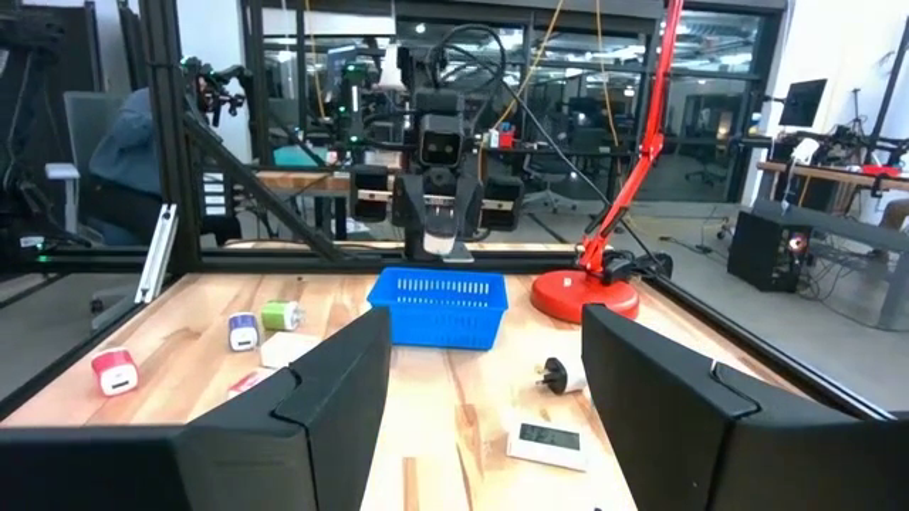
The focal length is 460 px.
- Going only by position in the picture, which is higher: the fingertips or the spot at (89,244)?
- The spot at (89,244).
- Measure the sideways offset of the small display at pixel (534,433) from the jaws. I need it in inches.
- 2.2 inches right.
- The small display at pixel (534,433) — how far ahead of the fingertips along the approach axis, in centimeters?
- Around 20.0 centimeters.
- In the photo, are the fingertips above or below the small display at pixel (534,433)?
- Above.
